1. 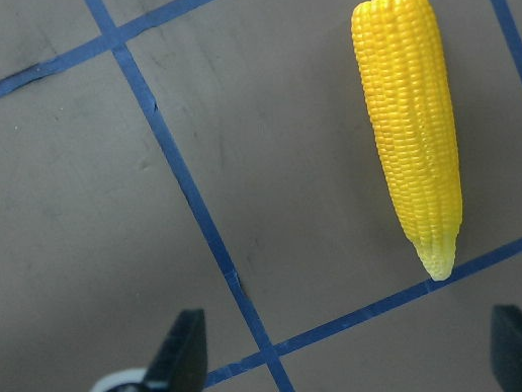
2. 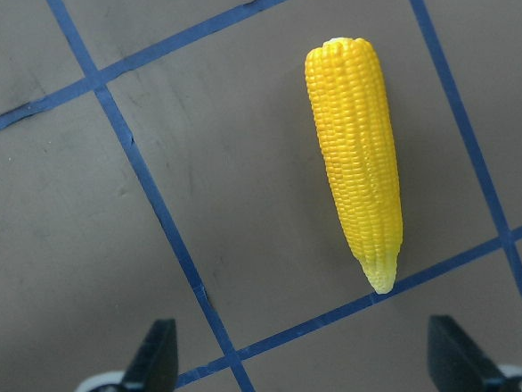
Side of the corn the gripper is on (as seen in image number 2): left
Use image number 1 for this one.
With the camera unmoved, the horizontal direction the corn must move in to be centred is left.
